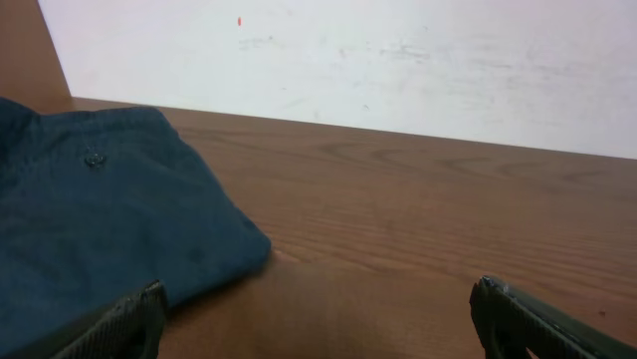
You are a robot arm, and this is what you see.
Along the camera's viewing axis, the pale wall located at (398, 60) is 0.546 metres out.
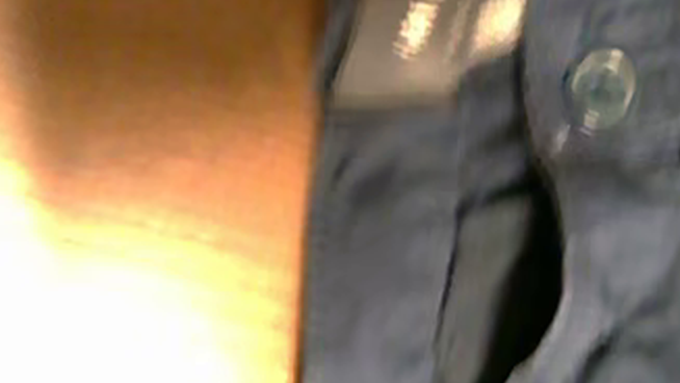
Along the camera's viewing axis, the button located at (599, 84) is 0.192 metres out.
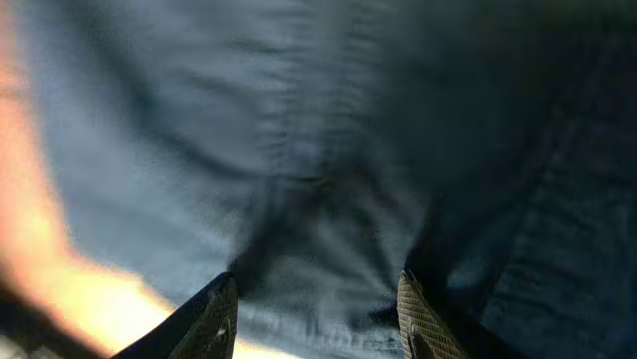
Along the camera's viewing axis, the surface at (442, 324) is 0.064 metres out.
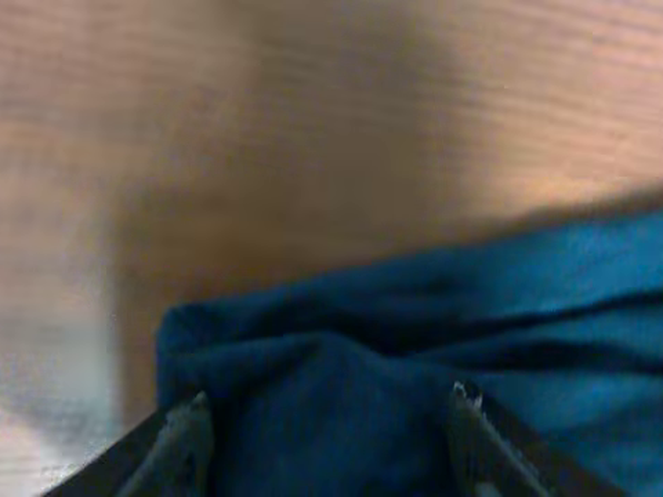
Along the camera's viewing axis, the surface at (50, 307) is 0.100 metres out.
